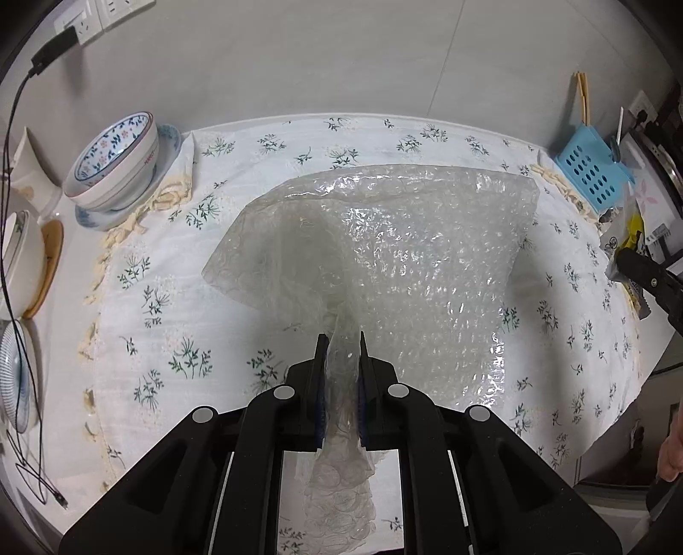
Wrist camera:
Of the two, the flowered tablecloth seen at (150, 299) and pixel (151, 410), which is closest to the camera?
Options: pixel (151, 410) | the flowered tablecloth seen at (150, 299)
pixel (151, 410)
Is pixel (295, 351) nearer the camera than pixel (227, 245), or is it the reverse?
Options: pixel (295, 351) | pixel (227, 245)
pixel (227, 245)
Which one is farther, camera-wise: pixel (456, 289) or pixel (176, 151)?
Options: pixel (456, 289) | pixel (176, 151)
pixel (176, 151)
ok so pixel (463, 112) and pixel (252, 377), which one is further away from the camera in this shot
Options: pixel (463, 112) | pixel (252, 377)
pixel (463, 112)
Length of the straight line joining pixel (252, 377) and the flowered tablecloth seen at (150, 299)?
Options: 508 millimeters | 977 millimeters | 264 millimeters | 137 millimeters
137 millimeters
